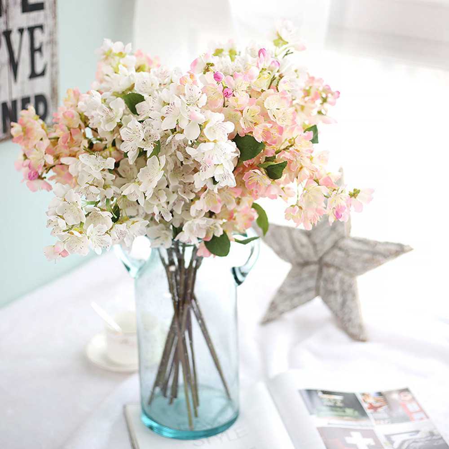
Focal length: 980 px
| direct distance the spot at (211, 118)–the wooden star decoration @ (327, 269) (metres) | 0.54 |
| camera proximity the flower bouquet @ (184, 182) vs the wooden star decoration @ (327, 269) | flower bouquet |
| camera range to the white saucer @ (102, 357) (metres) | 1.41 |
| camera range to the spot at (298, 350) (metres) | 1.43 |
